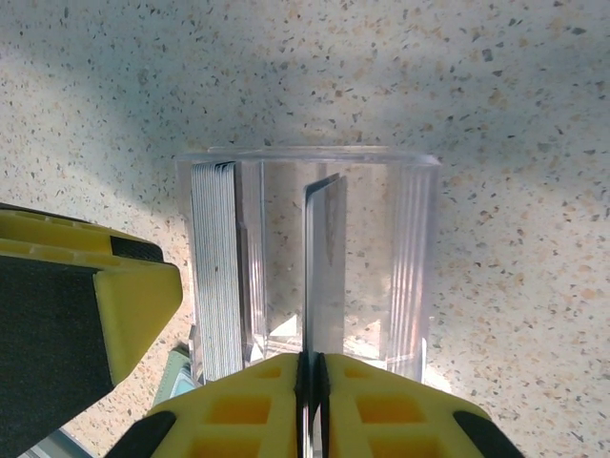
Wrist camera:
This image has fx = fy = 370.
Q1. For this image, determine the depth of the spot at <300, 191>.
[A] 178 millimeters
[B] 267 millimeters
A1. [A] 178 millimeters

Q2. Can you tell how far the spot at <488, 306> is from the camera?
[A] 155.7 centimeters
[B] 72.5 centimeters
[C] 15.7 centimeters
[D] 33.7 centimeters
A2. [C] 15.7 centimeters

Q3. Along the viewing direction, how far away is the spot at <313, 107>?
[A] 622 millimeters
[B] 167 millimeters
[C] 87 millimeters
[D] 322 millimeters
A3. [B] 167 millimeters

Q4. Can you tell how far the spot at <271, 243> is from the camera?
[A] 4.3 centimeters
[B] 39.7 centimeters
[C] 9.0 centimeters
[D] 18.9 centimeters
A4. [D] 18.9 centimeters

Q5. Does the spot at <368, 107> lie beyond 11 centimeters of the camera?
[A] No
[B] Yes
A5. [B] Yes

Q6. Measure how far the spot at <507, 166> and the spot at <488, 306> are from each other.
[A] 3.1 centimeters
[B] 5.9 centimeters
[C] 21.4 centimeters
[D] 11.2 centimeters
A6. [B] 5.9 centimeters

